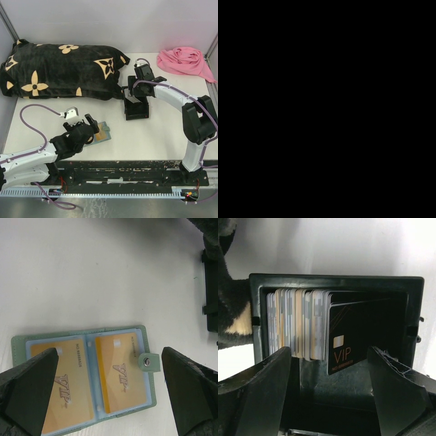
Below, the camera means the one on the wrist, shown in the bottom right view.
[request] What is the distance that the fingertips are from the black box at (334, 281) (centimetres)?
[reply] My estimate: 5.1 centimetres.
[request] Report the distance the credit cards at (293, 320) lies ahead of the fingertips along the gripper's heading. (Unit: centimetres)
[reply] Something like 1.6 centimetres.
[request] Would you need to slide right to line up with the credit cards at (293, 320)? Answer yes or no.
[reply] no
